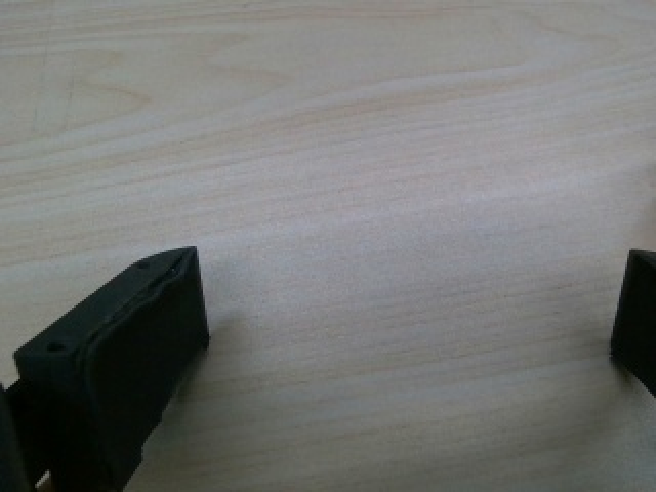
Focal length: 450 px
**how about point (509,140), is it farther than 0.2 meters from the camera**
no

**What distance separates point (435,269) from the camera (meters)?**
about 0.104 meters

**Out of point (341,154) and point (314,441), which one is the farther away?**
point (341,154)

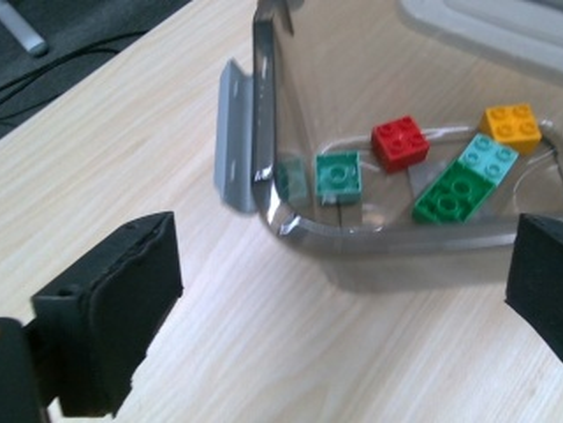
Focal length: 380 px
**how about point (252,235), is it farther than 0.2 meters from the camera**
yes

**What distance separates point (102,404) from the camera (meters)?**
about 0.067 meters

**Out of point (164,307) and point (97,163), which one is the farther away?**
point (97,163)

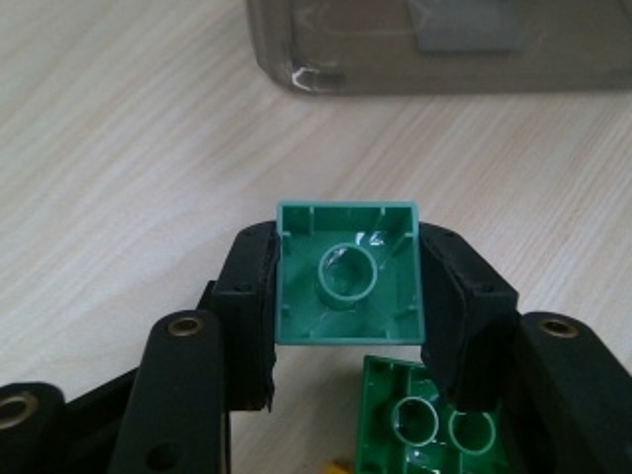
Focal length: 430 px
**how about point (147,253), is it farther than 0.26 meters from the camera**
no

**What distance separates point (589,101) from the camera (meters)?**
about 0.195 meters

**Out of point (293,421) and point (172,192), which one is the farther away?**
point (172,192)

